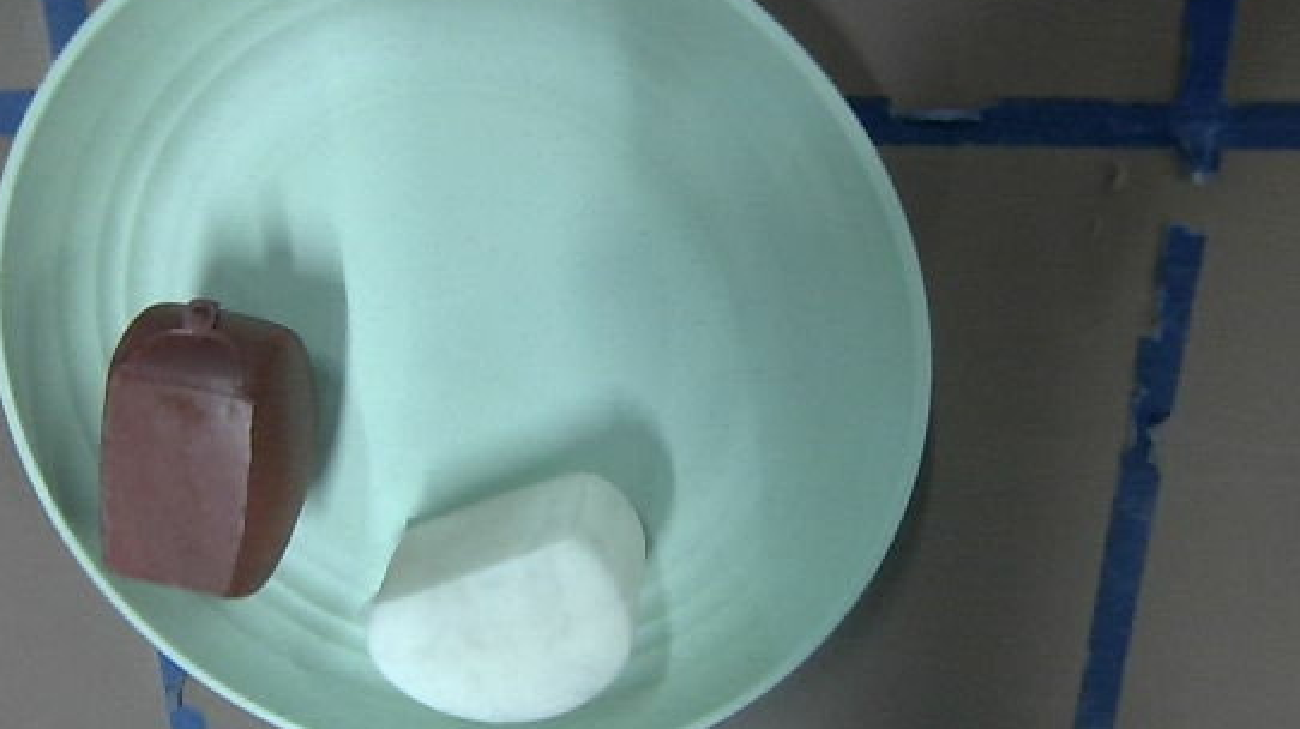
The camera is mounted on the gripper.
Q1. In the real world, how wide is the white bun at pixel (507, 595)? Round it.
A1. 6 centimetres

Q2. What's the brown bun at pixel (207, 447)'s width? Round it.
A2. 4 centimetres

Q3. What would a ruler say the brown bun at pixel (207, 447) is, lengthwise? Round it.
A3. 6 centimetres

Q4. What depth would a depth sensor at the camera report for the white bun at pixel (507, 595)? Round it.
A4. 23 centimetres

